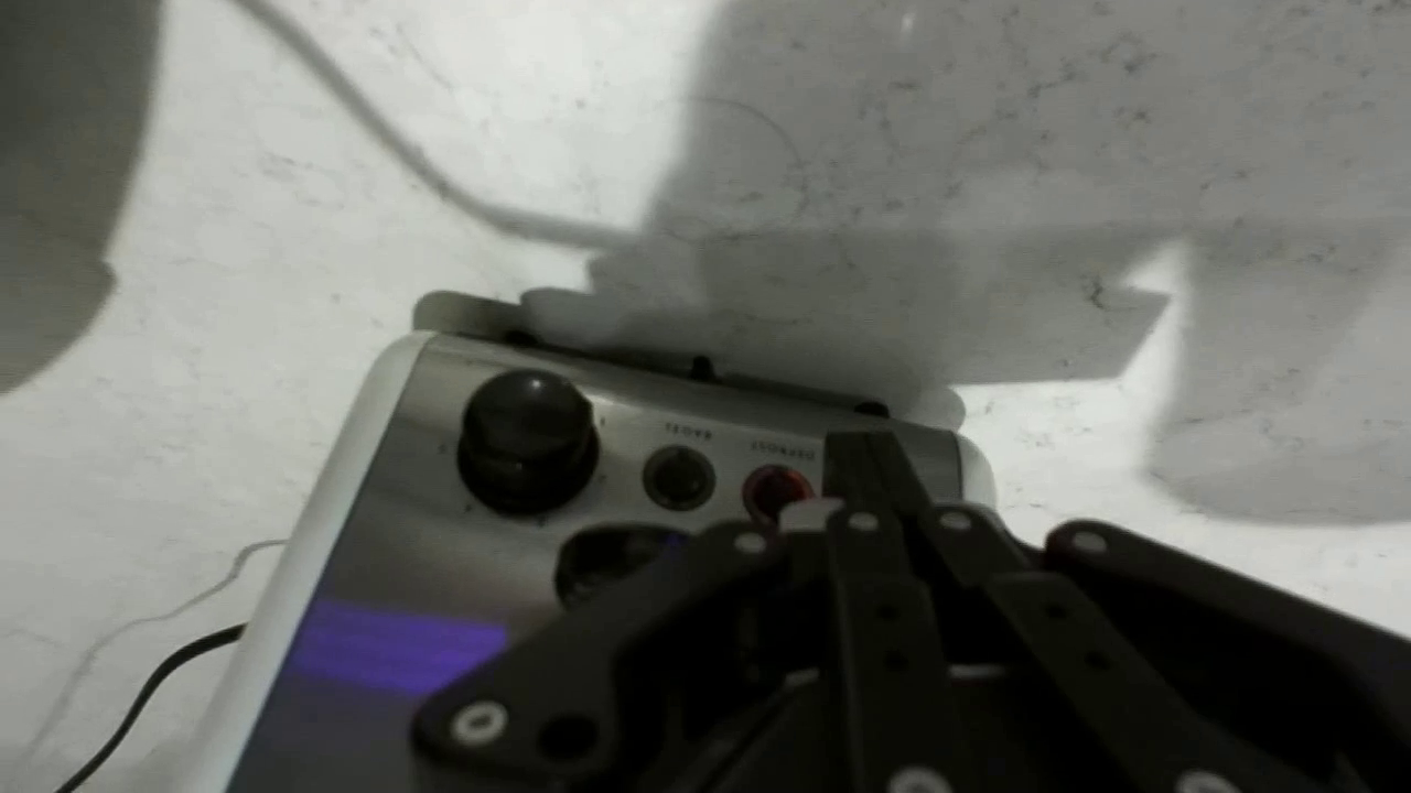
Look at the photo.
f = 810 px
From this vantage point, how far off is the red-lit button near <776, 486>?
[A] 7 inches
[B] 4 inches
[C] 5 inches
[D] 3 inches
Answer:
A
